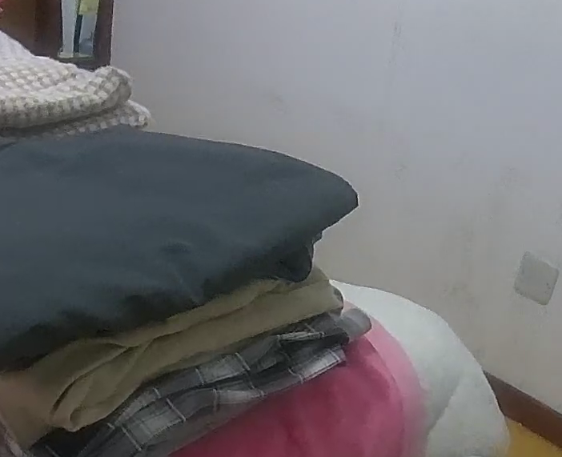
How far does the surface at (112, 179) sit from the surface at (537, 58)? I need it in cm. Round it.
Answer:
111
Camera distance of the surface at (261, 374)? I need it in cm. Round it.
Answer:
46
How far would I have to move to get from the surface at (529, 93) to the surface at (169, 184) in a straight line? I need it in cm. Round it.
Answer:
107
how much further back is the surface at (529, 93) compared to the surface at (169, 184)
I need it in cm. Round it.
Answer:
81
Which sits closer to the camera, the surface at (6, 451) or the surface at (112, 179), in this frame?
Answer:
surface at (6, 451)
which is deeper the surface at (278, 292) or the surface at (537, 58)
Answer:
surface at (537, 58)
